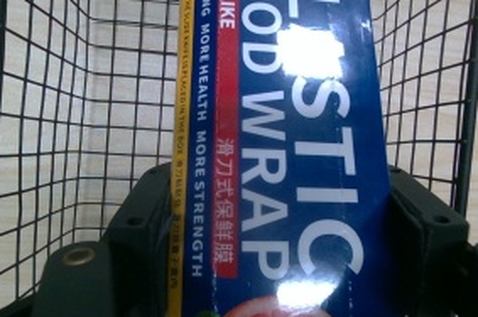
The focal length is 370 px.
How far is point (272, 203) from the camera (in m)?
0.073
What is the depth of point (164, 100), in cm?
18.4
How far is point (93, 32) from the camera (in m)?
0.179
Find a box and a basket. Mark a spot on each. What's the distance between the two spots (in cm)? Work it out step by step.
Box: pixel (282, 275), depth ≈ 7.0 cm
Basket: pixel (80, 125), depth ≈ 17.3 cm
Gap across the image ≈ 9.2 cm
Depth gap = 17.3 − 7.0 = 10.3 cm
Total distance = √(gap across the image² + depth gap²) = √(9.2² + 10.3²) = 13.8 cm
